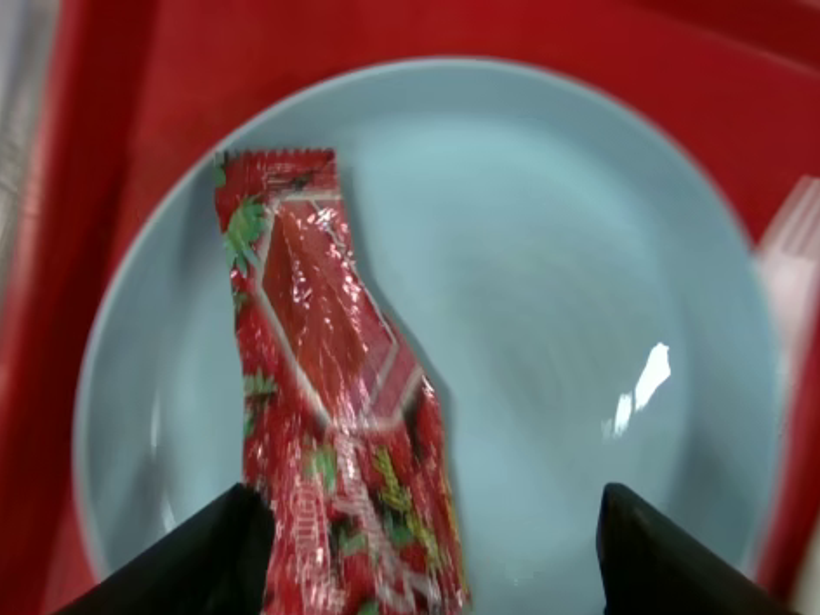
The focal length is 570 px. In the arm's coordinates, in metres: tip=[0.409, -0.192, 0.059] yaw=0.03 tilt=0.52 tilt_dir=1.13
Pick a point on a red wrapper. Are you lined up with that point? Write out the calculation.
Red wrapper: at (343, 466)
Spot straight below the gripper: (386, 451)
Gap right in the picture: about -0.011 m
Gap up in the picture: about -0.004 m
Picture right, in the arm's axes = (cos(yaw), sin(yaw)) = (cos(0.03), sin(0.03)) = (1.000, 0.030)
Picture up, in the arm's axes = (-sin(yaw), cos(yaw)) = (-0.030, 1.000)
Move = gap right * picture right + gap up * picture up = -0.011 * (1.000, 0.030) + (-0.004) * (-0.030, 1.000) = (-0.011, -0.004) m
Goal = tip + move = (0.409, -0.192) + (-0.011, -0.004) = (0.398, -0.196) m
Distance to move = sqrt((-0.011)^2 + (-0.004)^2) = 0.012 m
Lined up (within 0.02 m)? 0.012 < 0.02, so yes
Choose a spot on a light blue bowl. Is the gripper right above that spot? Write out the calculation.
Light blue bowl: at (556, 261)
Spot straight below the gripper: (386, 451)
Gap right in the picture: about 0.053 m
Gap up in the picture: about 0.050 m
Picture right, in the arm's axes = (cos(yaw), sin(yaw)) = (cos(0.03), sin(0.03)) = (1.000, 0.030)
Picture up, in the arm's axes = (-sin(yaw), cos(yaw)) = (-0.030, 1.000)
Move = gap right * picture right + gap up * picture up = 0.053 * (1.000, 0.030) + 0.050 * (-0.030, 1.000) = (0.051, 0.052) m
Goal = tip + move = (0.409, -0.192) + (0.051, 0.052) = (0.460, -0.140) m
Distance to move = sqrt(0.051^2 + 0.052^2) = 0.073 m
Lined up (within 0.02 m)? 0.073 >= 0.02, so no
